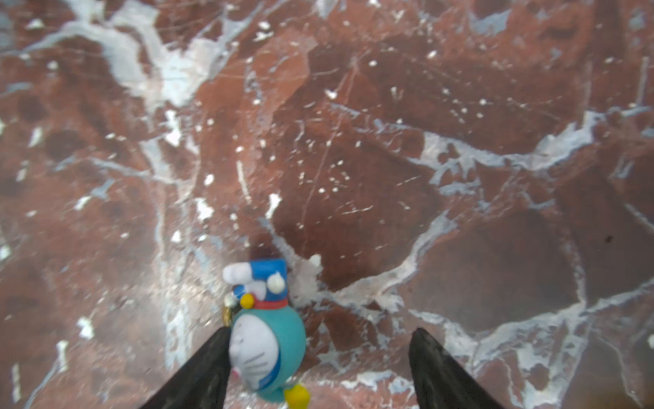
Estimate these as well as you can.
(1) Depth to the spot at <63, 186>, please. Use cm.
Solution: 8.7 centimetres.
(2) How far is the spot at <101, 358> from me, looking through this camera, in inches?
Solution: 3.7 inches.
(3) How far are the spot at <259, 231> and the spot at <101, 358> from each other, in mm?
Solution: 84 millimetres.
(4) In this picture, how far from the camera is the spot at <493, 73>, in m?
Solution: 0.105 metres.
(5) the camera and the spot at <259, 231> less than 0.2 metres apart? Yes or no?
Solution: Yes.
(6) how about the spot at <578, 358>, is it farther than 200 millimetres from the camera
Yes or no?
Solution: No.
